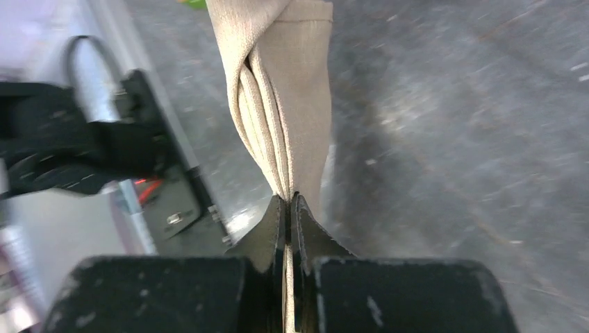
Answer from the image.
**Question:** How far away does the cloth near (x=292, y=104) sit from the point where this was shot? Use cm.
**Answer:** 14.3

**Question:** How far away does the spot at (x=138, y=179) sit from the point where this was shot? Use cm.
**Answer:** 32.2

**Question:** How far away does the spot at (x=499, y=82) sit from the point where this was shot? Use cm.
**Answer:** 18.8

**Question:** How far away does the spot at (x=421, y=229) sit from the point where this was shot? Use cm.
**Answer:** 21.5

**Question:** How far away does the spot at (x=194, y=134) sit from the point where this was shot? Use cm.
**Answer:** 32.2

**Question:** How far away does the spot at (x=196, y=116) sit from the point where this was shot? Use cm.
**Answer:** 31.9

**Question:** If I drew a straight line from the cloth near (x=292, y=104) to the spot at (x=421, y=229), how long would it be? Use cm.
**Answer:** 13.9

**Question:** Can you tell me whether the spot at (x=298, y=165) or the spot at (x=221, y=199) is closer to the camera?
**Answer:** spot at (x=298, y=165)

